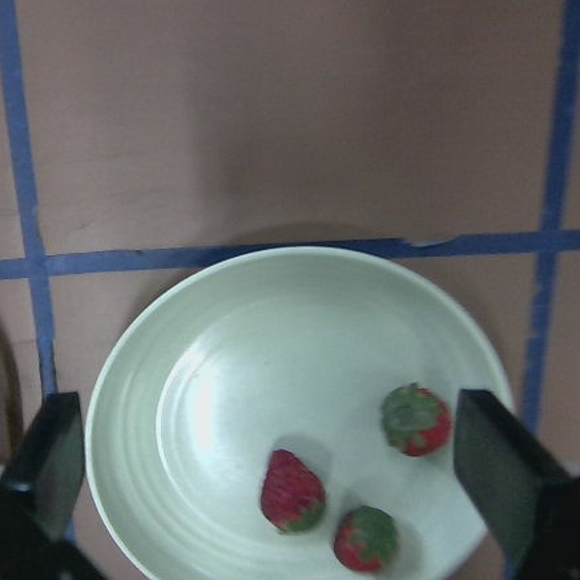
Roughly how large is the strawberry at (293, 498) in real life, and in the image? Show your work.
Physical size ≈ 3.4 cm
Opposite edges: (267, 472), (317, 522)
Size in the image = √((317 − 267)² + (522 − 472)²) = 71 px
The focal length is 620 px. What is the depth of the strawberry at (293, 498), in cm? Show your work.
Depth = focal length × physical size ÷ size in the image = 620 × 3.4 ÷ 71 = 29.7 cm
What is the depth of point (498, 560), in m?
0.35
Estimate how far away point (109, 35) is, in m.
0.29
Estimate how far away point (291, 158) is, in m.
0.30
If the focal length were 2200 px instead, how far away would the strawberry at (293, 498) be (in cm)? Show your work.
Depth = focal length × physical size ÷ size in the image = 2200 × 3.4 ÷ 71 = 105.4 cm
